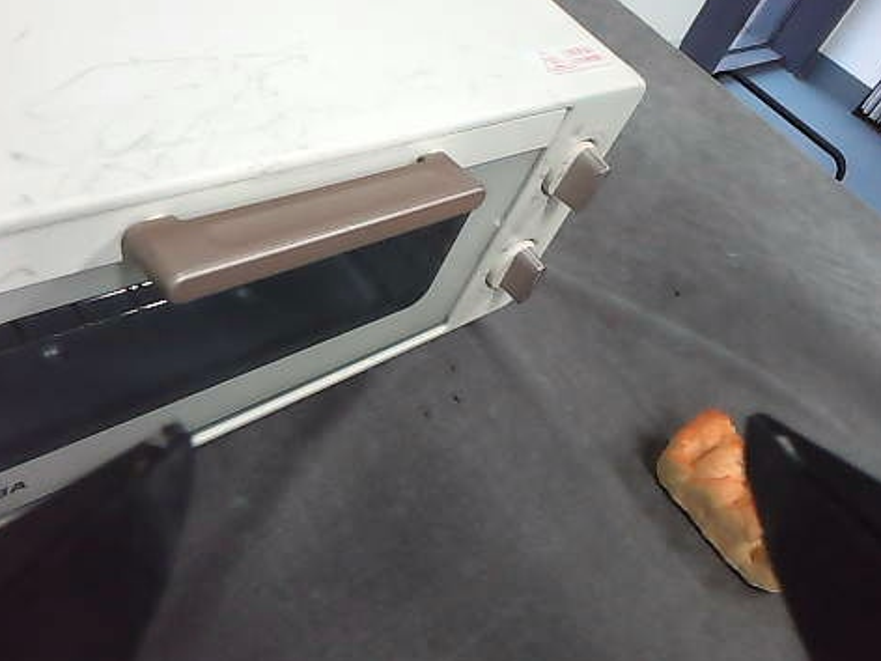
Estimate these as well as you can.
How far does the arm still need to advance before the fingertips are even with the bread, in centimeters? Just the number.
31.7
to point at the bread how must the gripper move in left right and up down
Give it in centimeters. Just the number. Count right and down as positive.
+13.4, +23.0
